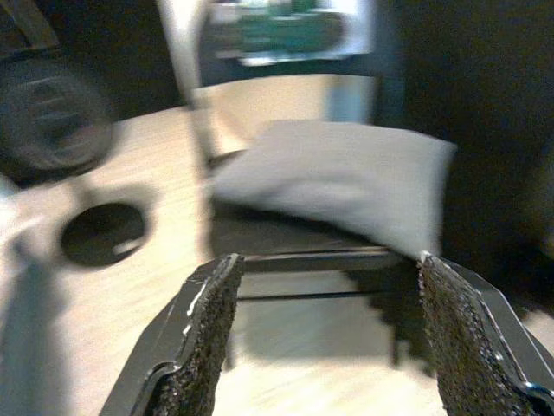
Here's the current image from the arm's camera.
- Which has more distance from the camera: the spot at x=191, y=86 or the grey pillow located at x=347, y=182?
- the spot at x=191, y=86
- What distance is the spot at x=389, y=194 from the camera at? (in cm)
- 57.5 centimeters
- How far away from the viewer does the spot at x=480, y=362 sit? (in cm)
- 7.3 centimeters
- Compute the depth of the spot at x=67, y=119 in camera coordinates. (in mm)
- 963 millimeters
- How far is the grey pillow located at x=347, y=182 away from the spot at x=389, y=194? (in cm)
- 7.3 centimeters
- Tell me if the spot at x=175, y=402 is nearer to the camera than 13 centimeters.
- yes
